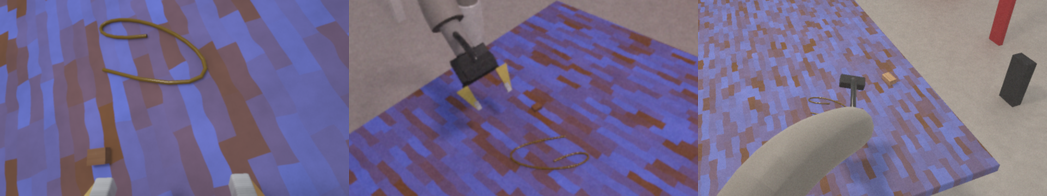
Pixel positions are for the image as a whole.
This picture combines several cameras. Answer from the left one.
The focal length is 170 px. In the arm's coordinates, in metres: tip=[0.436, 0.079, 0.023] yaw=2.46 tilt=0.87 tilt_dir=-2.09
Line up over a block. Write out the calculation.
Block: at (98, 156)
Spot straight below the gripper: (189, 167)
Gap right in the picture ≈ -0.097 m
Gap up in the picture ≈ 0.014 m
Picture right, in the arm's axes = (cos(yaw), sin(yaw)) = (cos(2.46), sin(2.46)) = (-0.777, 0.630)
Picture up, in the arm's axes = (-sin(yaw), cos(yaw)) = (-0.630, -0.777)
Move = gap right · picture right + gap up · picture up = -0.097 · (-0.777, 0.630) + 0.014 · (-0.630, -0.777) = (0.067, -0.072) m
Target = tip + move = (0.436, 0.079) + (0.067, -0.072) = (0.503, 0.007) m
Distance to move = √(0.067² + (-0.072)²) = 0.098 m
Lined up before the move (within 0.02 m)? 0.098 ≥ 0.02, so no
